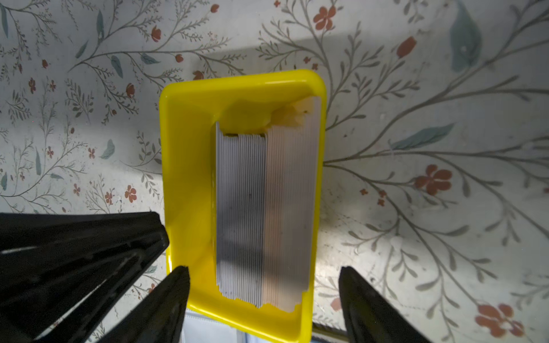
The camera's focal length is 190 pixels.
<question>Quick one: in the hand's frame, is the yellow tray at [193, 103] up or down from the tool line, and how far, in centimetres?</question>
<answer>It's 6.7 cm up in the gripper's frame.</answer>
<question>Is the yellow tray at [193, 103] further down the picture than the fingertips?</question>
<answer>No.</answer>
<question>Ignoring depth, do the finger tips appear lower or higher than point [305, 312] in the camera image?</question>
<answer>In the camera image, the finger tips appear higher than point [305, 312].</answer>
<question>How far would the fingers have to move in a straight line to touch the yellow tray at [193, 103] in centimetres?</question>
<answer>It measures 10.2 cm.</answer>
